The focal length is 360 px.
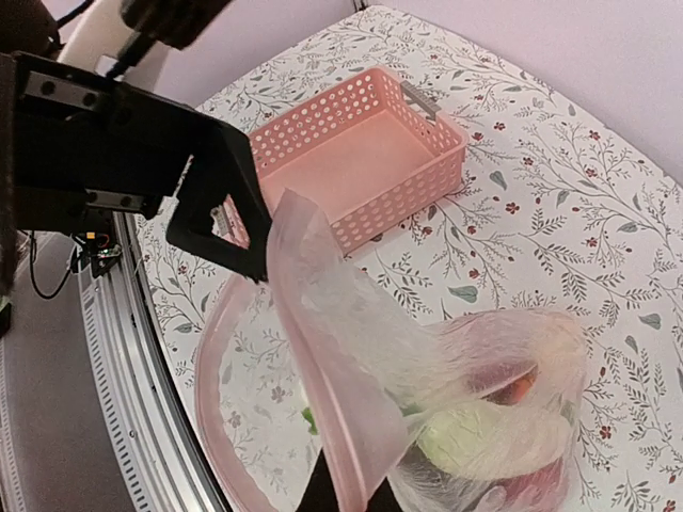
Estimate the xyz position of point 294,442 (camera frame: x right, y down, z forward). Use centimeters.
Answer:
(-5.2, 20.2, 35.2)

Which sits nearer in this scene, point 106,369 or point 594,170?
point 594,170

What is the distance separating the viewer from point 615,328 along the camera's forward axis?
1.013 ft

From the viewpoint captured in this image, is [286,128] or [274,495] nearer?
[274,495]

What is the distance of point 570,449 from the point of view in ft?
0.883

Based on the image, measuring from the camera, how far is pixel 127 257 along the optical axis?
1.823 ft

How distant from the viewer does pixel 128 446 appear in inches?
15.47

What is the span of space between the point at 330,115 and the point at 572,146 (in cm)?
35.1

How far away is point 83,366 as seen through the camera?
0.477 m

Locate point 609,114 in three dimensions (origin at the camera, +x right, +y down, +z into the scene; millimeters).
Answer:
(400, -208, 416)

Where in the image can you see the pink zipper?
[320,363]

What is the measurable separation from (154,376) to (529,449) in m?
0.460

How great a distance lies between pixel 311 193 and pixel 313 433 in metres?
0.308

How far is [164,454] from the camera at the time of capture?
14.85 inches

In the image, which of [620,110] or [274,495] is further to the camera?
[620,110]

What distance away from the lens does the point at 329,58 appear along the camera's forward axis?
65.9 cm

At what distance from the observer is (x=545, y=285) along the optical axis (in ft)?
1.164

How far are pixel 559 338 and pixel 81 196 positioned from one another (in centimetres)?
39.9
